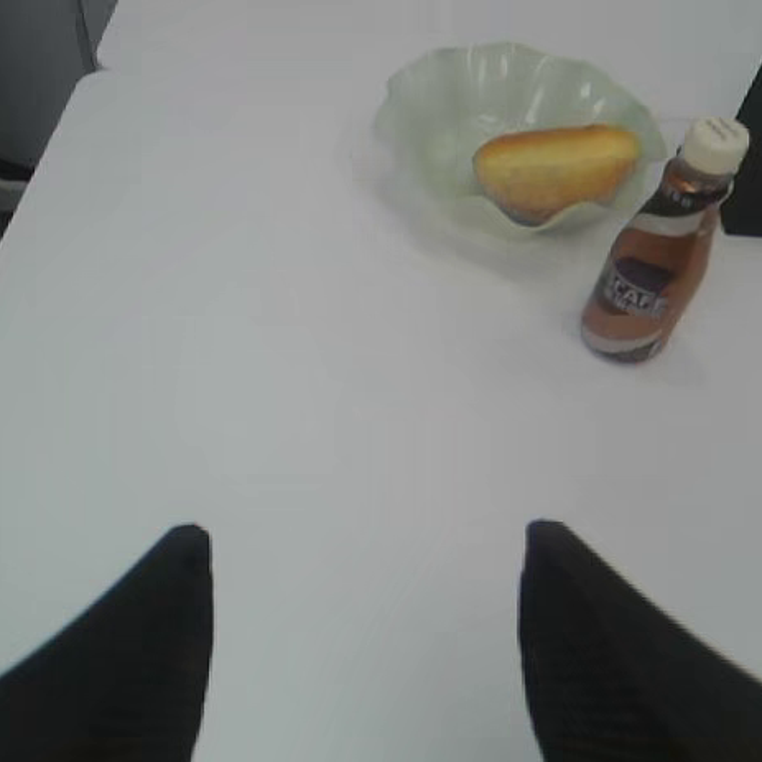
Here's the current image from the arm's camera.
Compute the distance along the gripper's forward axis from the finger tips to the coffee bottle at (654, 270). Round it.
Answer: ~37 cm.
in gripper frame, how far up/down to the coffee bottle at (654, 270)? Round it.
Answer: Down 5 cm.
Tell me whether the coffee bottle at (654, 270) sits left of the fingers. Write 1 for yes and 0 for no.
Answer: 0
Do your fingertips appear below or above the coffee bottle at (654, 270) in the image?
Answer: Below.
